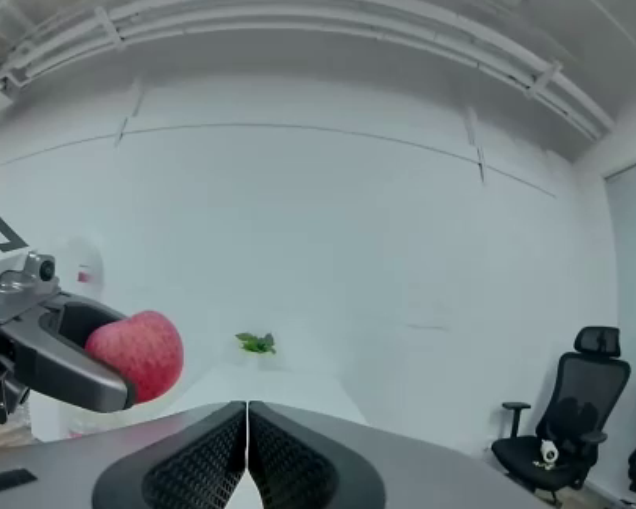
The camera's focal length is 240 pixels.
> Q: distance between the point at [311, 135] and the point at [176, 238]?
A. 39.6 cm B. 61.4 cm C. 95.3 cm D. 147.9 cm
C. 95.3 cm
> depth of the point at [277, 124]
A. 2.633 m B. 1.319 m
B. 1.319 m
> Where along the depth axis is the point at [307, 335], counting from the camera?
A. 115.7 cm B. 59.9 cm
A. 115.7 cm
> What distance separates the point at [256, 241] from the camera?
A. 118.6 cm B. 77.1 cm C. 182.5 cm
A. 118.6 cm
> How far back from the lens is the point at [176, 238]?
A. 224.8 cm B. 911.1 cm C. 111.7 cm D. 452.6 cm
C. 111.7 cm
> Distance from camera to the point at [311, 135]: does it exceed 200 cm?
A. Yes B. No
B. No
